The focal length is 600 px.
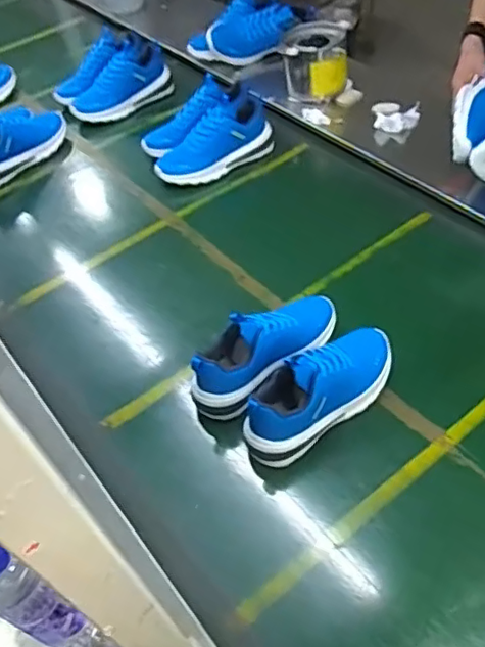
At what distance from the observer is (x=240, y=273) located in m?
1.087

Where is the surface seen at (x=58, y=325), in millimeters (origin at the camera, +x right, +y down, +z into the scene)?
(-310, 6, 1038)

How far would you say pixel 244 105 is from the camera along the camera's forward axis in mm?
1285

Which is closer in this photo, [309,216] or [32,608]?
[32,608]

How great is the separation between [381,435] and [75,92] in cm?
117.5

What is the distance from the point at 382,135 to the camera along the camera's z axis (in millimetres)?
1315

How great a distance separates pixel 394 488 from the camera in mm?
757

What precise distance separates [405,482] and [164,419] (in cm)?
35.4

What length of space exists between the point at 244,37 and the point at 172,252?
2.228 ft

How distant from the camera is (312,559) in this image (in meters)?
0.703

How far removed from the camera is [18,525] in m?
0.284

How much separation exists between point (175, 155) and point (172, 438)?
0.669 meters

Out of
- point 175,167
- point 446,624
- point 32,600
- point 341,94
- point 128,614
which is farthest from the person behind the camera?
point 341,94

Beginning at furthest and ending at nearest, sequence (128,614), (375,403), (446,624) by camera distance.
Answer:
(375,403), (446,624), (128,614)

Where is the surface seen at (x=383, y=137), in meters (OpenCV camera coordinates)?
(0.303, -0.395, 1.314)

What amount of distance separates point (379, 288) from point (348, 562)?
0.515 m

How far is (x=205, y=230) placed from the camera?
1.471 meters

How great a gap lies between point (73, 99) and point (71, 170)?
0.229 m

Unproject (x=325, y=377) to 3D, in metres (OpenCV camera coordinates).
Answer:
(0.108, 0.071, 0.772)

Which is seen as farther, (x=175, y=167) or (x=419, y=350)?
(x=175, y=167)

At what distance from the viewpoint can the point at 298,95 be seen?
4.721 feet

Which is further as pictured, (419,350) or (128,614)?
(419,350)

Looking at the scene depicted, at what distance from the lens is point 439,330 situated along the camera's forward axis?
3.416 feet
